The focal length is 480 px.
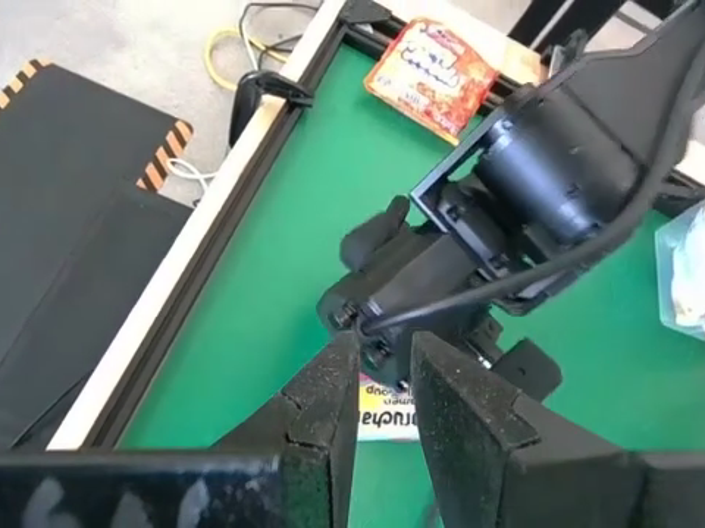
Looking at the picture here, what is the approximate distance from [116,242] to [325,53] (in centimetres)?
45.4

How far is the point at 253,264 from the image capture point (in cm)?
45.0

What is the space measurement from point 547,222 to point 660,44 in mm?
97

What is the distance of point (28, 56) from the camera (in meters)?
1.382

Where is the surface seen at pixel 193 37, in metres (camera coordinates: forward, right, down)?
(1.581, -0.534, -0.759)

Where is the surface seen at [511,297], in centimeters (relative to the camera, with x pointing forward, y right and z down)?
(23.4, 7.8, 1.6)

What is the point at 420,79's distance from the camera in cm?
55.9

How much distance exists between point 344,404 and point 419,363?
0.093ft

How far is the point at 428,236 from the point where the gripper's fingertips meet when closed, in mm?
144

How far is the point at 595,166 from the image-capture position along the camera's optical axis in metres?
0.203

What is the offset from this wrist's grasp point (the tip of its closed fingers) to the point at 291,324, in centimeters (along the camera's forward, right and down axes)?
(32.9, -6.4, 3.6)

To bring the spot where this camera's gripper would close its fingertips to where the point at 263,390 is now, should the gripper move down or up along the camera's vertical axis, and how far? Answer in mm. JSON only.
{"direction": "down", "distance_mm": 89}

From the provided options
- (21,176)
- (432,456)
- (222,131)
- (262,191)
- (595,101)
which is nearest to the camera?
(432,456)

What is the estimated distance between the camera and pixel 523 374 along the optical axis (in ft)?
1.105

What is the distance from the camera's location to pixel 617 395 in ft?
1.696

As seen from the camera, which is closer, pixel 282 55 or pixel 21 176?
pixel 21 176

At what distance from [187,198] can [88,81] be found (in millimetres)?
472

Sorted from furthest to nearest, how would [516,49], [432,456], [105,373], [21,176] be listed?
[21,176]
[516,49]
[105,373]
[432,456]

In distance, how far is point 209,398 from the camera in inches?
15.44

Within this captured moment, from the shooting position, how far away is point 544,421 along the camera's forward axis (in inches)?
2.58

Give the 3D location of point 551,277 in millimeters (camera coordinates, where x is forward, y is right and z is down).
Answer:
(225, 94, 7)

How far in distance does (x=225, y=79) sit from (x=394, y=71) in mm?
1161

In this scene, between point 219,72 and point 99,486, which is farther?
point 219,72

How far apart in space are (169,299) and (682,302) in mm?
552

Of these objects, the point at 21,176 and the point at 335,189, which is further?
the point at 21,176

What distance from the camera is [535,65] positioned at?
704mm

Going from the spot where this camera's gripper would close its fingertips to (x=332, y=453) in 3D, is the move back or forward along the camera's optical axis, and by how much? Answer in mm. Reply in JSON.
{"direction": "back", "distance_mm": 51}
